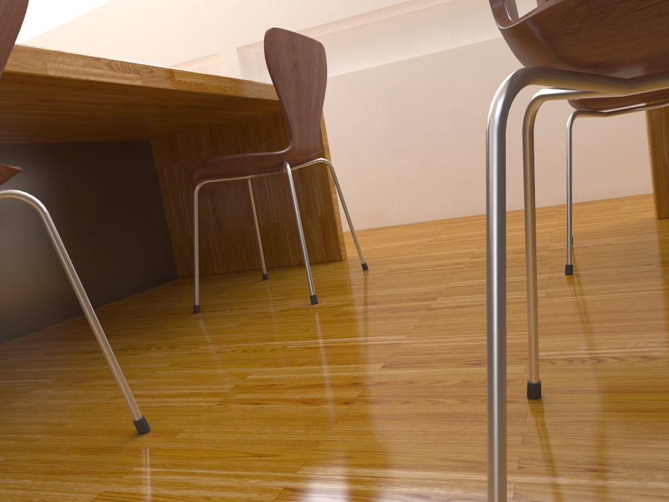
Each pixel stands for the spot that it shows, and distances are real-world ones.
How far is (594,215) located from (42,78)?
192cm

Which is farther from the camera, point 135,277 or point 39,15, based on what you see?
point 39,15

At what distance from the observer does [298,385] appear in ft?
3.10

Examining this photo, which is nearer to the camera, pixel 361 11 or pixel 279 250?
pixel 279 250

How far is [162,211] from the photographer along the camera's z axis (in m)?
2.39

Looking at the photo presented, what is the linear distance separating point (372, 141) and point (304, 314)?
5.82 feet

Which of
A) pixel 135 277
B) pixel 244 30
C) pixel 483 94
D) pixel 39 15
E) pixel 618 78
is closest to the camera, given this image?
pixel 618 78

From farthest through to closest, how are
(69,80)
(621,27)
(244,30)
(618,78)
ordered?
(244,30), (69,80), (618,78), (621,27)

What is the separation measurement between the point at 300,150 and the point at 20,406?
92 cm

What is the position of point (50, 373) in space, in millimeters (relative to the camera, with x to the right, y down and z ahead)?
(-601, 259, 1271)

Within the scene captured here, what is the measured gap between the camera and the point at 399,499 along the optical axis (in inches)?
22.8

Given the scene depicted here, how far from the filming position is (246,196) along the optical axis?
226 centimetres

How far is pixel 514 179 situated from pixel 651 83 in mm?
2443

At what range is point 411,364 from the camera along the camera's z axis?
95 centimetres

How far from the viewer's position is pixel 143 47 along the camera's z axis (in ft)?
11.2

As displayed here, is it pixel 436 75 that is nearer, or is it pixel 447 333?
pixel 447 333

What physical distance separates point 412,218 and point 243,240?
104 cm

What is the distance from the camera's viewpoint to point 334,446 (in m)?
0.71

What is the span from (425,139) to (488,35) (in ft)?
1.97

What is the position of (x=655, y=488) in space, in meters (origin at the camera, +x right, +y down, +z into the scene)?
(0.28, 0.21, 0.53)

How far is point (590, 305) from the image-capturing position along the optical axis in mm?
1110

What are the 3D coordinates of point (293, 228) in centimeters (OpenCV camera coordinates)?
(-15, -8, 221)

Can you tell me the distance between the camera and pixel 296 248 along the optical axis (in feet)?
7.30
